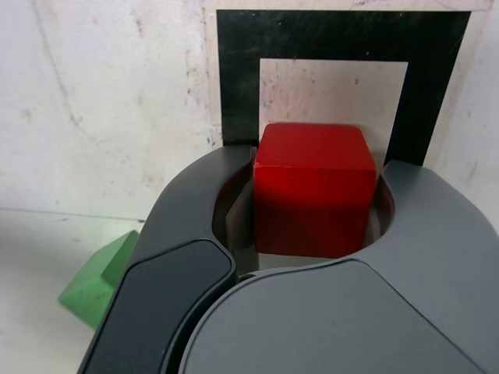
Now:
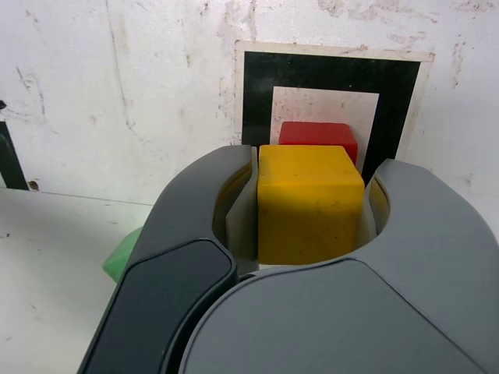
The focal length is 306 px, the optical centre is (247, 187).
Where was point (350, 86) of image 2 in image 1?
[367, 53]
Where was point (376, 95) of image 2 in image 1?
[404, 64]
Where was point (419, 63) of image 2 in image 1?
[468, 14]
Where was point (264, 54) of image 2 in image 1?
[244, 12]
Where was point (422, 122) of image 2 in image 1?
[467, 100]
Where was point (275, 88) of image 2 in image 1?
[262, 61]
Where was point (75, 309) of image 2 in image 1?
[47, 333]
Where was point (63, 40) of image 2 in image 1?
out of view
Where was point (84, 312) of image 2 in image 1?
[58, 335]
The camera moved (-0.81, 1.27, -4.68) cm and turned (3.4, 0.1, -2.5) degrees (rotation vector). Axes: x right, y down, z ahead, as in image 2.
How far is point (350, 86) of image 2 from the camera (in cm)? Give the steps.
In image 1: (367, 53)
Lens distortion: small
With the camera's turn undone = (367, 53) rotated by (-3.4, -0.1, 2.5) degrees = (369, 79)
Disparity in x = 369 - 350 = 19 px
Pixels from centre = 369 - 247 = 122 px
Depth = (focal length * move right - pixels from centre * move ahead) / disparity = (306 * (-0.81) - 122 * (-4.68)) / 19 = (-247.86 - (-570.96)) / 19 = 323.1 / 19 = 17.0 cm
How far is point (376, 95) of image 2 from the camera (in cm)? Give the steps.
In image 1: (404, 64)
Lens distortion: small
With the camera's turn undone = (404, 64) rotated by (-3.4, -0.1, 2.5) degrees = (405, 91)
Disparity in x = 405 - 376 = 29 px
Pixels from centre = 405 - 247 = 158 px
Depth = (focal length * move right - pixels from centre * move ahead) / disparity = (306 * (-0.81) - 158 * (-4.68)) / 29 = (-247.86 - (-739.44)) / 29 = 491.58 / 29 = 17.0 cm
